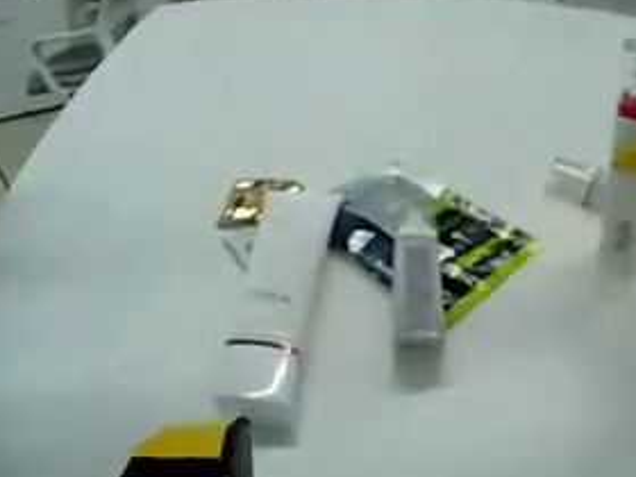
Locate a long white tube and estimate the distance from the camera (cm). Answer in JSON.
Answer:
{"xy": [273, 305], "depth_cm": 27.1}

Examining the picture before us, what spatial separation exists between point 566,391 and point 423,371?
0.083 m

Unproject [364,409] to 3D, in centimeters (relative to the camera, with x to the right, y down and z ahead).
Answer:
(2.0, 9.1, 24.7)

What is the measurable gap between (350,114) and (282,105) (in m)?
0.083

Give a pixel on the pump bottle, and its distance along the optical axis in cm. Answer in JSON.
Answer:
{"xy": [630, 210], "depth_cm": 26.5}

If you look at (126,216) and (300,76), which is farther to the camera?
(300,76)

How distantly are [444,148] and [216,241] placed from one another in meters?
0.236

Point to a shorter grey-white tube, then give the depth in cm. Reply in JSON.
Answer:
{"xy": [416, 296], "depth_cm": 26.4}

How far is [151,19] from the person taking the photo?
36.12 inches

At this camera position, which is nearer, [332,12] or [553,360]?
[553,360]

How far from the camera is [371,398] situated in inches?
9.90

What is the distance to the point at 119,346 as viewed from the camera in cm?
29.0

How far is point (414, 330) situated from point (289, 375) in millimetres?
70

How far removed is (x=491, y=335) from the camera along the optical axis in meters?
0.275

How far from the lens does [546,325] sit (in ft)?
0.903

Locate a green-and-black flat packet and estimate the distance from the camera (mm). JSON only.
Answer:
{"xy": [478, 253], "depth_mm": 328}

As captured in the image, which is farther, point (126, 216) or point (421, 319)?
point (126, 216)

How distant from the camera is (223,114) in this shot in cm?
52.9

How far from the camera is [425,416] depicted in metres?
0.240

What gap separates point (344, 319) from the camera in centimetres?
29.8

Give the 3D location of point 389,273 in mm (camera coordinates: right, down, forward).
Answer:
(47, 23, 316)
